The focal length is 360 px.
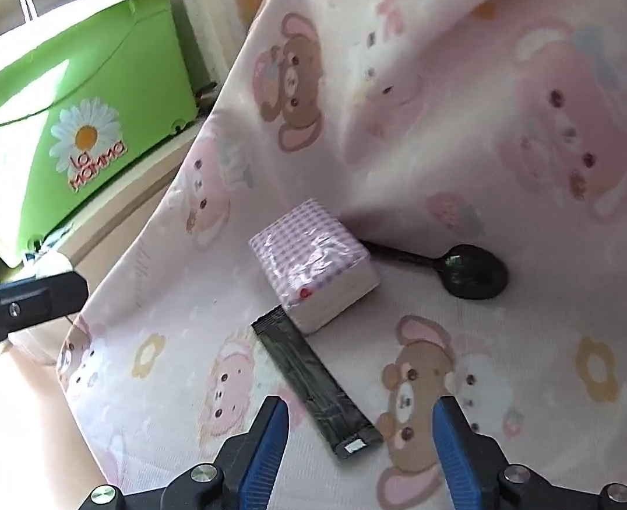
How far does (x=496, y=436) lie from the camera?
12.2cm

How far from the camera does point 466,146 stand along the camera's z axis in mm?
146

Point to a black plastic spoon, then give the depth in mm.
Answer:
(455,269), 184 mm

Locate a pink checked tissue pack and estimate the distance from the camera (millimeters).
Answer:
(312,269), 186 millimeters

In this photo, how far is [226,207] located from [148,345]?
0.11 meters

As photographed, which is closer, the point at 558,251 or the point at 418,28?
the point at 418,28

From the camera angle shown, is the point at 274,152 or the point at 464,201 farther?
the point at 274,152

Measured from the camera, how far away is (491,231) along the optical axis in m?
0.17

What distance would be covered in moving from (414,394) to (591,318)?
10.5 cm

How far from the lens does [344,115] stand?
0.20 meters

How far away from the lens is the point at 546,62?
9.9 centimetres

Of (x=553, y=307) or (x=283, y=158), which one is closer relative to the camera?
(x=553, y=307)

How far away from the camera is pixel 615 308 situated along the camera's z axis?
0.13m

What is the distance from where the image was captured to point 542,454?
109 millimetres

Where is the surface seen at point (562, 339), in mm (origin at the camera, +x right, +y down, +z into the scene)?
(124, 39, 145)

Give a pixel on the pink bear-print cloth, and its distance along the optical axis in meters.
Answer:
[595, 328], 0.141 meters

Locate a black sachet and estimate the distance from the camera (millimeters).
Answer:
(318, 386), 166 millimeters

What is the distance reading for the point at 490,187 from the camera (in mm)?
149

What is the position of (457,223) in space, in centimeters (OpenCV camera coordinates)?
(7.5, -1.8, 17.8)

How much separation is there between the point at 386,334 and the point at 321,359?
3.6 cm

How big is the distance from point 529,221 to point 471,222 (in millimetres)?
32
